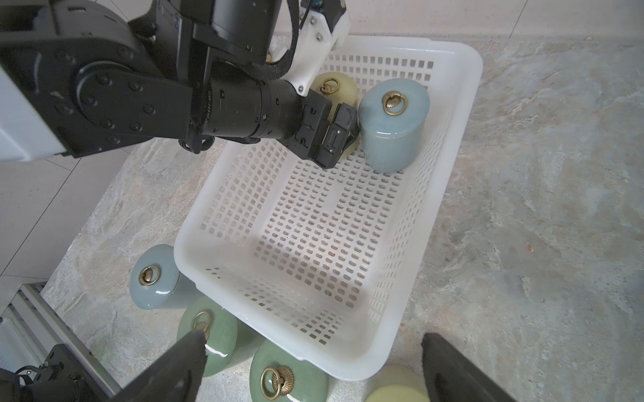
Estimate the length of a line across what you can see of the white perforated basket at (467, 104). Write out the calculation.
Physical size ≈ 26.7 cm
Edge pixels: (224, 149), (433, 223)
Apparent size = sqrt((433 - 224)^2 + (223 - 149)^2) = 222 px
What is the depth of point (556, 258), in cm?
25.7
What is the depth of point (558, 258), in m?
0.256
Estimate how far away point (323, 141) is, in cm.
27.2
